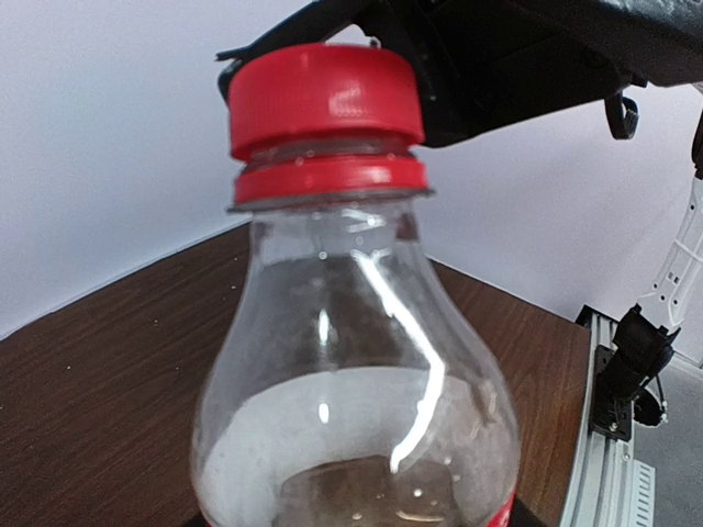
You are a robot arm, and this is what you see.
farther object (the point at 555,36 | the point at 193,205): the point at 193,205
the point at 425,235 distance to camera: 766 mm
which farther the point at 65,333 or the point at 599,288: the point at 599,288
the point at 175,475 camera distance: 290 mm
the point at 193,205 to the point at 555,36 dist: 679 mm
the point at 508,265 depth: 700 mm
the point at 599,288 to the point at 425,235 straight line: 376 mm
